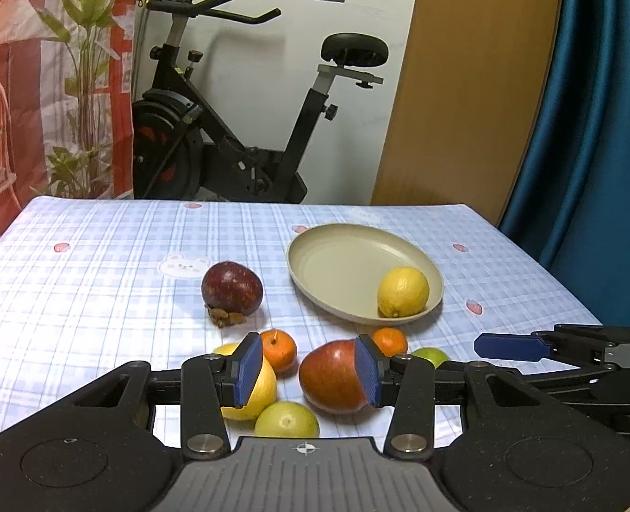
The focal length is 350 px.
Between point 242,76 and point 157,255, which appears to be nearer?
point 157,255

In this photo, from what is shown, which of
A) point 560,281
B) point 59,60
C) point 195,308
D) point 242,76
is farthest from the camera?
point 242,76

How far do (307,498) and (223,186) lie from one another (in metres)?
1.28

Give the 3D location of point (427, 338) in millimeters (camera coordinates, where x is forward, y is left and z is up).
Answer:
(359, -123, -90)

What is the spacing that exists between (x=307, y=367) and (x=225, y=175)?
3.530ft

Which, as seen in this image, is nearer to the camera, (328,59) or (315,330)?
(315,330)

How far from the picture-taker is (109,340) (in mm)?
281

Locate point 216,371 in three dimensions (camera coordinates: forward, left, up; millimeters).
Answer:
(102, 31, -37)

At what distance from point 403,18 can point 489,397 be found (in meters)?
1.38

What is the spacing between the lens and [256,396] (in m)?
0.23

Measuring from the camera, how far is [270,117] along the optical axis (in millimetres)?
1340

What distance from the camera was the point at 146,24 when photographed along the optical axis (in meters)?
1.19

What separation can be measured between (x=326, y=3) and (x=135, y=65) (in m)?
0.88

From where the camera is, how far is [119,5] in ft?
2.43

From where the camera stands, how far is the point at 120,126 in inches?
39.12

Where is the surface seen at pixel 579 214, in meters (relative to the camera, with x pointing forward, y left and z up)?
(0.521, -0.512, 0.081)

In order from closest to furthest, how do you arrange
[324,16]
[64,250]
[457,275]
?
[64,250] < [457,275] < [324,16]

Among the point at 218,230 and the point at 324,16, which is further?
the point at 324,16

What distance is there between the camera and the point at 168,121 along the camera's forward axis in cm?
109.9

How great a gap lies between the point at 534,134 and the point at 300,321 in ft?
2.13

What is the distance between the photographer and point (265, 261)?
435 millimetres

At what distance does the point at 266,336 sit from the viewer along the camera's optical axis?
11.34 inches

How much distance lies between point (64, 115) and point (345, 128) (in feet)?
3.34
